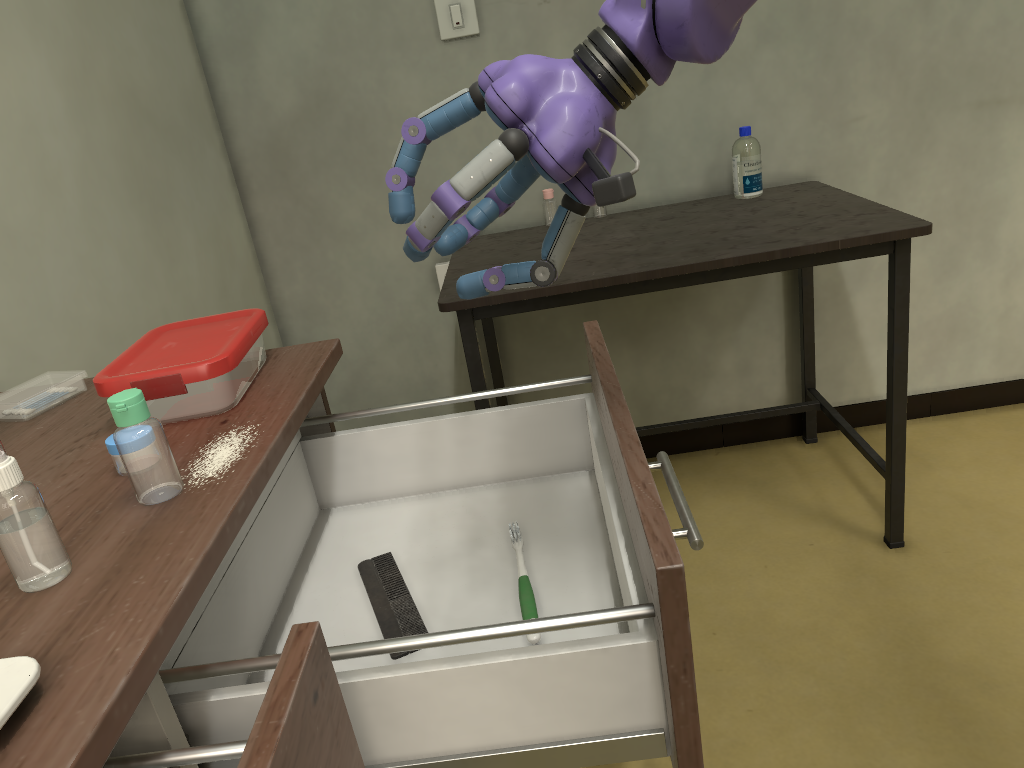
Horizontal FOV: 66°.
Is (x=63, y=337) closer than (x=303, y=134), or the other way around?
(x=63, y=337)

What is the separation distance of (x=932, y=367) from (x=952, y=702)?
43.93 inches

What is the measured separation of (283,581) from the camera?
847mm

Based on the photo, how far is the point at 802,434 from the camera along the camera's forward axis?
7.326 ft

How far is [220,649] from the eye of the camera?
0.68 meters

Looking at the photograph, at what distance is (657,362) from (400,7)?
1102mm

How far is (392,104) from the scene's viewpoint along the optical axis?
1907 millimetres

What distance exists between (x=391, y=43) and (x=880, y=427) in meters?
1.65

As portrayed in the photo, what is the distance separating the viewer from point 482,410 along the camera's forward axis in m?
0.96

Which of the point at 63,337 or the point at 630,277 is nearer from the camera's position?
the point at 63,337

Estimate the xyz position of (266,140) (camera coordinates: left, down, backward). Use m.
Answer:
(0.606, -0.601, -1.937)

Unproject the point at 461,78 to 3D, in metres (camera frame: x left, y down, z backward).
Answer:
(0.121, -0.734, -1.886)

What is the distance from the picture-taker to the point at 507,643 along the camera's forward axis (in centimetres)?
71.2

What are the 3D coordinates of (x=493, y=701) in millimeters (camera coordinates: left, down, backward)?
(13, 227, -562)

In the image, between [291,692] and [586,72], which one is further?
[586,72]

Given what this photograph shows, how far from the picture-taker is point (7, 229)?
1.09m

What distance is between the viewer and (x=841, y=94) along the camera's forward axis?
1.90m

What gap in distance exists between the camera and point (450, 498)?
0.98m

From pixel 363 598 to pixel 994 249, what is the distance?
1961 mm

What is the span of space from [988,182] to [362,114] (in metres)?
1.58

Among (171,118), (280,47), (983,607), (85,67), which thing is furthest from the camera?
(280,47)

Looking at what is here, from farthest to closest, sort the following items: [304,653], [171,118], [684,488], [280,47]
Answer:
[684,488] > [280,47] > [171,118] > [304,653]

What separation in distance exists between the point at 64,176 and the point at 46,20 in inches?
10.17
